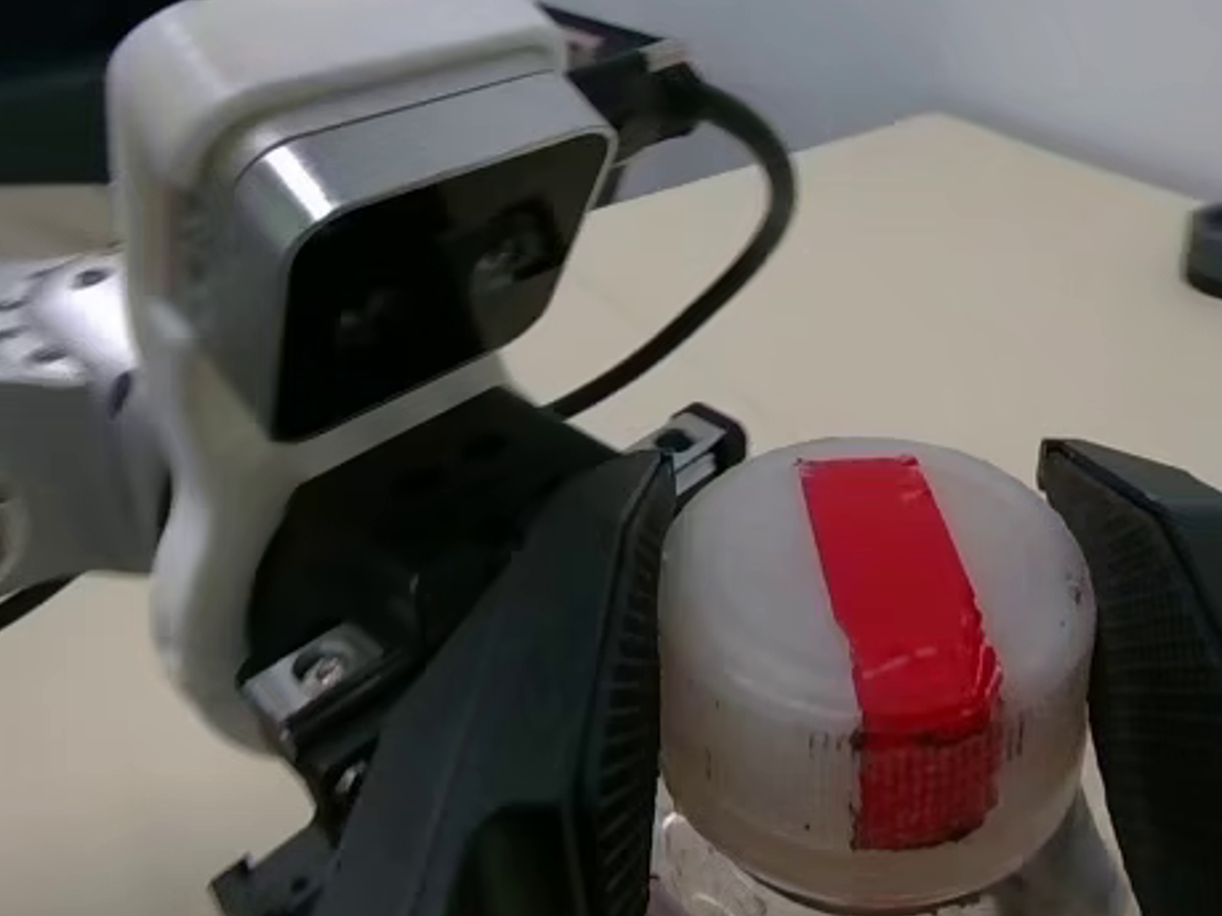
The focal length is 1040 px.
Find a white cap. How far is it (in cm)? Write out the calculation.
Location: (877, 605)
Edges: (877, 440), (877, 909)
Span in pixels = 909 - 440 = 469 px
Actual span ≈ 4.0 cm
Depth = focal length * actual span / span in pixels = 1040 * 4.0 / 469 = 8.9 cm
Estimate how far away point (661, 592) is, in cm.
8.7
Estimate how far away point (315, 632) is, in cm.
13.4
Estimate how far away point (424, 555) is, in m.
0.133
